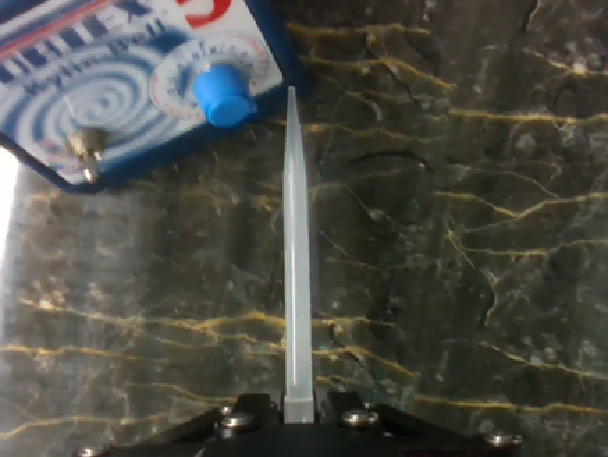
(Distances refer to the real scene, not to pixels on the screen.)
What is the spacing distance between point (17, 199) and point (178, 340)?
108 mm

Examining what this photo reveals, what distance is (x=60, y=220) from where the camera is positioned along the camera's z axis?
319 millimetres

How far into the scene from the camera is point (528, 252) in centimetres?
31.2

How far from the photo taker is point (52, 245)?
32.1cm

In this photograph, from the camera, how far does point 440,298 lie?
0.32 meters

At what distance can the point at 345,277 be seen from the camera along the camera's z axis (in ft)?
1.04

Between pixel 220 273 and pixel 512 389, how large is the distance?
0.523 feet

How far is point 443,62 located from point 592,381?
0.577 feet

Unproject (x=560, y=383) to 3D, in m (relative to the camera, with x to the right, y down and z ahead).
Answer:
(0.129, 0.078, 0.318)

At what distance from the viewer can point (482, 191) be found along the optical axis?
1.016 ft

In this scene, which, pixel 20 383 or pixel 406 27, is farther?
pixel 20 383

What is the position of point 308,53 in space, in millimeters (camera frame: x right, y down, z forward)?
(2, -85, 306)

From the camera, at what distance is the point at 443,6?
0.30 metres

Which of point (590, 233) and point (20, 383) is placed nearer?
point (590, 233)

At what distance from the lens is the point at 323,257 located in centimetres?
31.6

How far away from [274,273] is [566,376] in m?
0.16

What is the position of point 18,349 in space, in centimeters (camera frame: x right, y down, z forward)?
(-14.7, 6.2, 32.8)

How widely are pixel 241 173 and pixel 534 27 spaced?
0.517 feet

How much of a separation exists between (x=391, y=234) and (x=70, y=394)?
186 millimetres

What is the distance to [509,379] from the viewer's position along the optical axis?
1.046 ft
